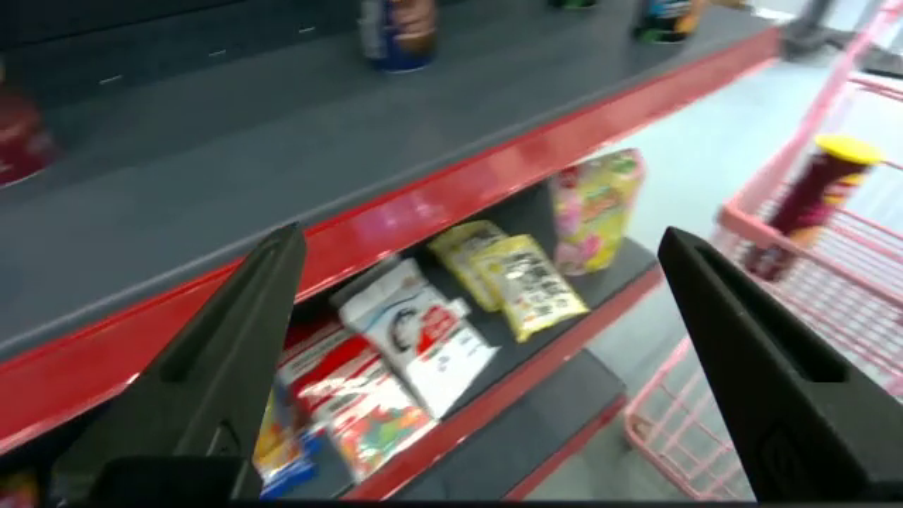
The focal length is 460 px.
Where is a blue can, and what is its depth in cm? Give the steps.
Pixel: (400, 48)
Edges: (361, 35), (435, 35)
Size in the image = 435 - 361 = 74 px
True size ~ 7.1 cm
Depth = focal length * true size / size in the image = 460 * 7.1 / 74 = 44.1 cm
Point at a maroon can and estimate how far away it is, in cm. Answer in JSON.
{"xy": [26, 150], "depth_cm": 33.0}
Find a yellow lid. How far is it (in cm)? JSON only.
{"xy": [841, 146], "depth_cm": 56.1}
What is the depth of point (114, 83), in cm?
43.4
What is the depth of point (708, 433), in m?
1.108
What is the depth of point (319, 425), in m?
0.606
